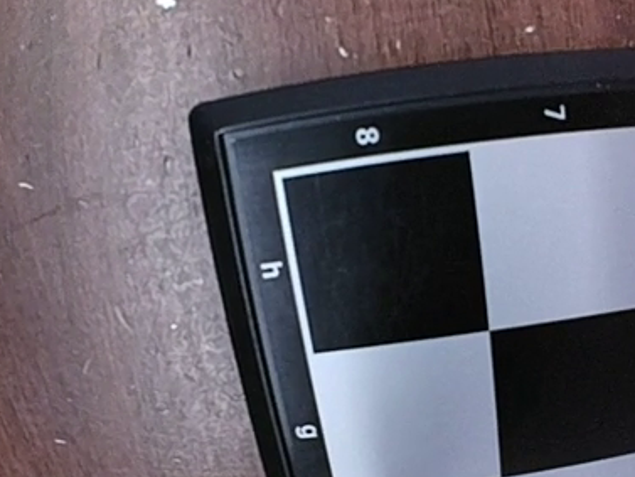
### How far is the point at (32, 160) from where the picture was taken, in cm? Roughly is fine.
12 cm

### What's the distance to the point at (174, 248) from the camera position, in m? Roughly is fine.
0.12 m

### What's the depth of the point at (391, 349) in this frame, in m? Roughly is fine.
0.10 m

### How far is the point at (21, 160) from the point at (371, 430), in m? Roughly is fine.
0.10 m

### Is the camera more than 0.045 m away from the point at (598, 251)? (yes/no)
yes

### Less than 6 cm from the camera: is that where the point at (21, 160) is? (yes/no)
no

